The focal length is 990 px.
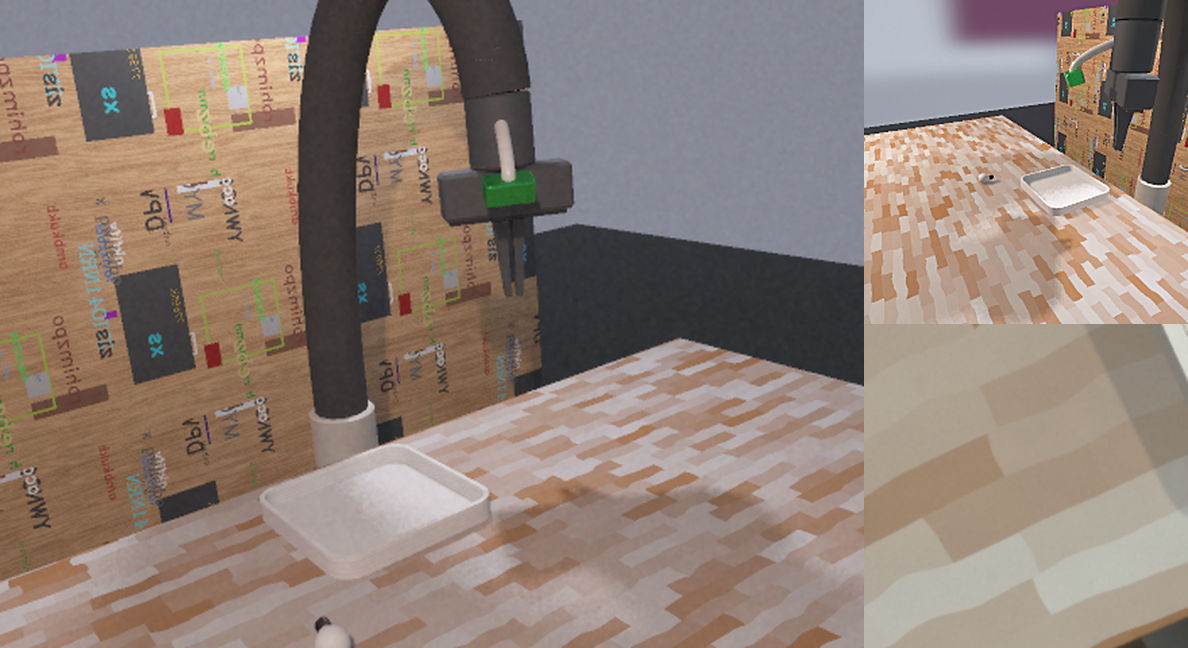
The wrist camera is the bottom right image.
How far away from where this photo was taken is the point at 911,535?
364 millimetres

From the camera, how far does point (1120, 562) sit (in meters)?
0.381

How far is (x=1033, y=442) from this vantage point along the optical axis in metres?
0.357

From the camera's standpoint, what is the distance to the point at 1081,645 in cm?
39.3

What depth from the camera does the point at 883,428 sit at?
34.5cm
